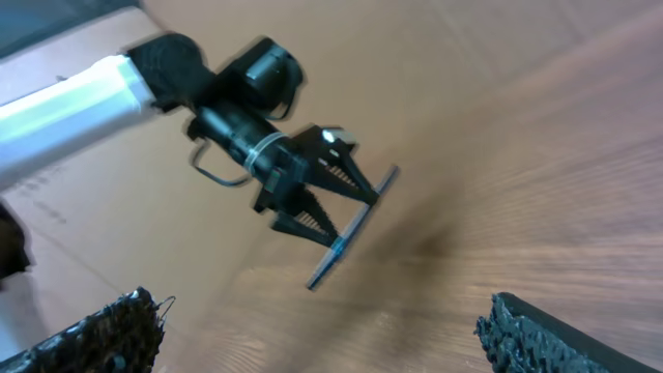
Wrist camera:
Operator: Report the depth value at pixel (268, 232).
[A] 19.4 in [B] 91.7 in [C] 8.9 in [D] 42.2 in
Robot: [D] 42.2 in
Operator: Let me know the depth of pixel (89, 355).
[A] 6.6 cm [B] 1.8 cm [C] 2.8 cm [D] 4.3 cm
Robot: [A] 6.6 cm
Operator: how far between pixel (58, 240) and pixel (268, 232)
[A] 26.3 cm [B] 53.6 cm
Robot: [B] 53.6 cm
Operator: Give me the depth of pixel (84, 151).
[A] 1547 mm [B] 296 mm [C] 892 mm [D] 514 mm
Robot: [C] 892 mm
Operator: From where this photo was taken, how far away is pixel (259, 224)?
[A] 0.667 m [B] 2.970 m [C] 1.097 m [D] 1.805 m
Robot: [C] 1.097 m
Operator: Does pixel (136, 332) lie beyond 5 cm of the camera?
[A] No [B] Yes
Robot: [B] Yes
